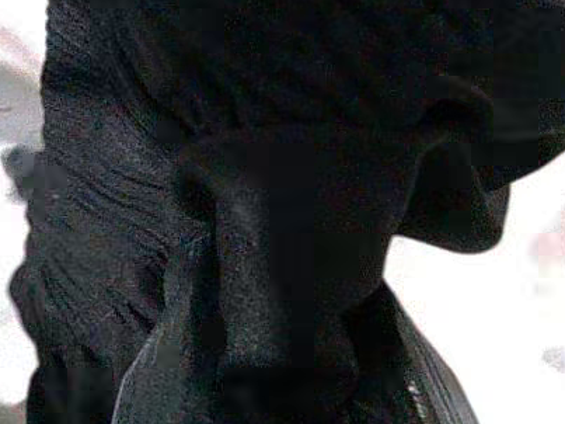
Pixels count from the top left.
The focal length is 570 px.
**Question:** What margin of depth does the surface at (93, 308) have over the surface at (275, 313)?
A. 17 cm B. 5 cm C. 9 cm
**Answer:** B.

**Question:** 9 cm: is the surface at (324, 10) farther than that from the camera?
A. Yes B. No
**Answer:** B.

**Question:** distance the surface at (250, 84) and the surface at (288, 295)
**Answer:** 3 cm

**Question:** How far does the camera sit from the surface at (338, 306)?
A. 6 cm B. 4 cm C. 11 cm D. 2 cm
**Answer:** A.

**Question:** Compute the depth of the surface at (288, 295) in camera coordinates.
A. 6 cm B. 4 cm C. 11 cm D. 2 cm
**Answer:** A.

**Question:** Estimate the camera's range to the surface at (250, 84).
A. 7 cm B. 16 cm
**Answer:** A.

**Question:** distance camera the surface at (418, 68)
A. 16 cm B. 7 cm
**Answer:** B.

